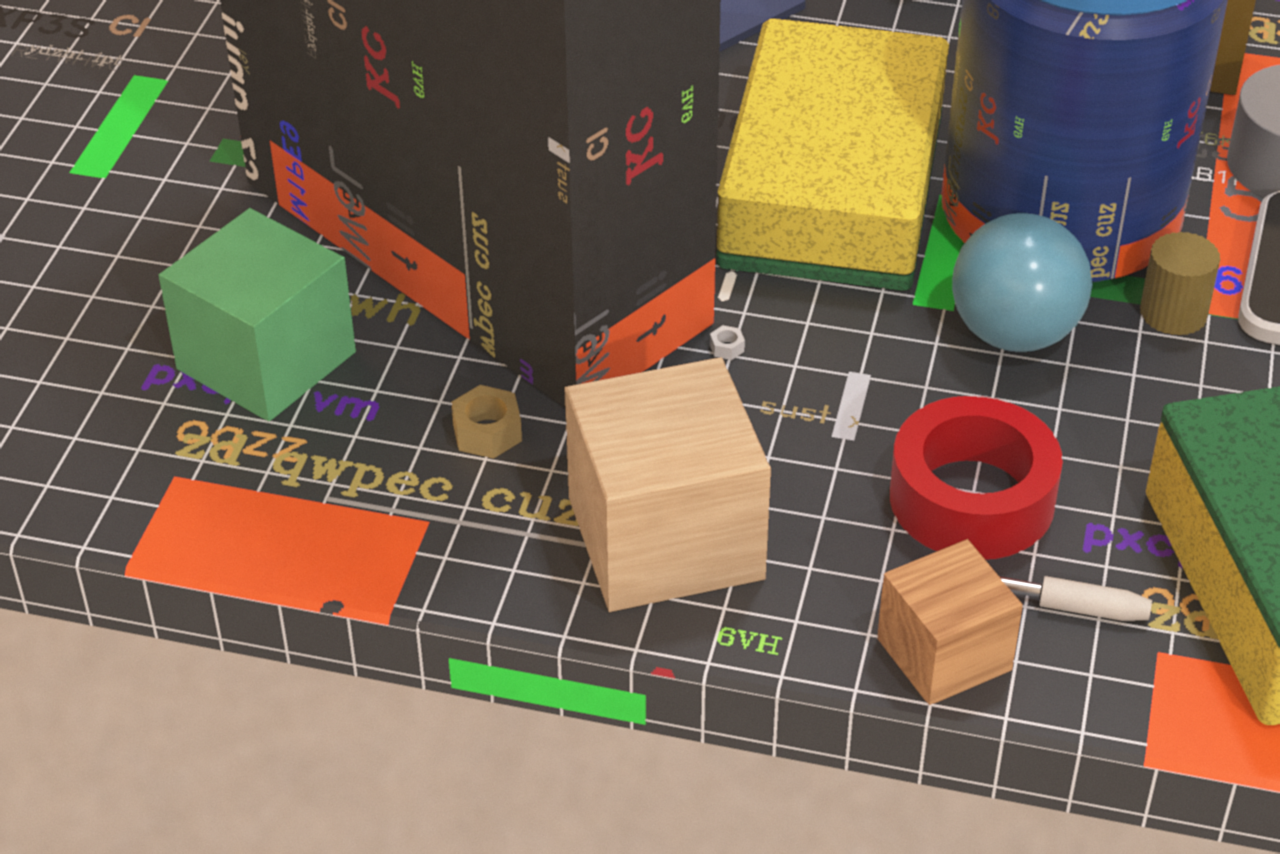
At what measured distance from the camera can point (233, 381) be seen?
28.79 inches

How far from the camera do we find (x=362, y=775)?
4.976 ft

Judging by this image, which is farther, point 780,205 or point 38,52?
point 38,52

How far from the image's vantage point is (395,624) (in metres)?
0.676

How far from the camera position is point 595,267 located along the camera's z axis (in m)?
0.699

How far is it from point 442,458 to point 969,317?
0.551ft

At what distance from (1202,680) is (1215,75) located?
0.893 ft

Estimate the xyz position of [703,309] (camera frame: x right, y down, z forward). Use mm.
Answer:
(20, -37, 754)

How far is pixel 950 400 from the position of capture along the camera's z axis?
710 millimetres

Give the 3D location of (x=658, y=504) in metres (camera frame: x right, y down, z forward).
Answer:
(0.005, 0.021, 0.651)

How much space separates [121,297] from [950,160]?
0.272 metres

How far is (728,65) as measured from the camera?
86.3 centimetres

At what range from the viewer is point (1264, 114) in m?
0.796

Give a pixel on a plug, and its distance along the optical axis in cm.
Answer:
(1084, 598), 67.0 cm

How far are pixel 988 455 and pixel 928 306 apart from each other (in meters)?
0.072

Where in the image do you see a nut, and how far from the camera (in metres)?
(727, 337), 0.756 metres

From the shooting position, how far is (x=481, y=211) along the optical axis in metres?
0.712

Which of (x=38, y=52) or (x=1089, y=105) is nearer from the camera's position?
(x=1089, y=105)

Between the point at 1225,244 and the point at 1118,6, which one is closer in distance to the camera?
the point at 1118,6
